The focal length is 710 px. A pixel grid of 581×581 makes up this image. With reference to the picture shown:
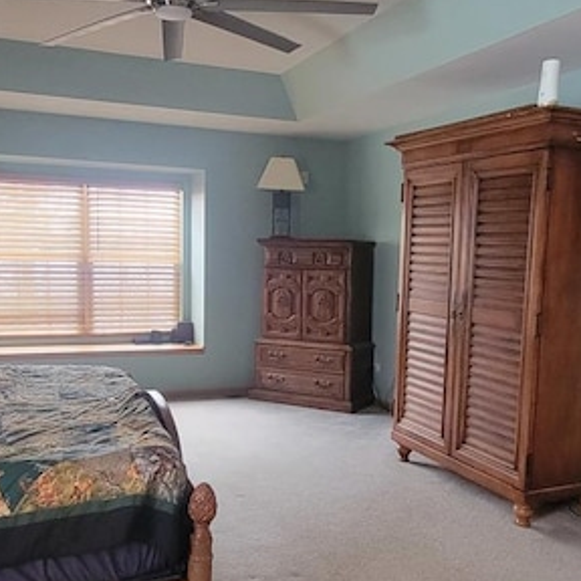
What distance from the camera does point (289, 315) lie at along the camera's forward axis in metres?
6.16

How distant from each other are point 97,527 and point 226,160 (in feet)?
15.4

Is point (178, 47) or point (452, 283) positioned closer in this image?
point (178, 47)

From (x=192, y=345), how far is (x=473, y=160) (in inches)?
137

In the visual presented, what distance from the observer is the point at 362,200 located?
654 cm

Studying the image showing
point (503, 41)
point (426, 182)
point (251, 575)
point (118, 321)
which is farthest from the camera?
point (118, 321)

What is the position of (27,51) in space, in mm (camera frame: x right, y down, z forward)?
(-1782, -1613, 4971)

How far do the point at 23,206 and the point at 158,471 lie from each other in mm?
4598

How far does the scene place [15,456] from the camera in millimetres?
2187

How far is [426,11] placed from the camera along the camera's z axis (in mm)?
3878

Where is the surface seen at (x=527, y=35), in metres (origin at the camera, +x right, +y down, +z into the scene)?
(1.11, -1.19, 3.34)

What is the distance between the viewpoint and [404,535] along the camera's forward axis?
334 centimetres

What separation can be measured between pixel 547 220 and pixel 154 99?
3.17 meters

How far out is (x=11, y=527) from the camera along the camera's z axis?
2035 millimetres

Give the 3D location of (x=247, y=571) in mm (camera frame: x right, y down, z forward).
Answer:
(-181, 1194, 2940)

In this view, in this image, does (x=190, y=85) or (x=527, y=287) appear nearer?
(x=527, y=287)

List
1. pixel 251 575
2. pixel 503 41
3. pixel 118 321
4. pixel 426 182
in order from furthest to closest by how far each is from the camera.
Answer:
pixel 118 321
pixel 426 182
pixel 503 41
pixel 251 575

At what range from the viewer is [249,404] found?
6148 mm

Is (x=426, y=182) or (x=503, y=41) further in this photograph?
(x=426, y=182)

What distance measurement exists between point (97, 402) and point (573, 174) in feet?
8.09

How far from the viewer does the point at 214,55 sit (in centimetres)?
520

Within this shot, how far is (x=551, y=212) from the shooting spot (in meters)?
3.42

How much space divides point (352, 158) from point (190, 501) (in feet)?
16.6
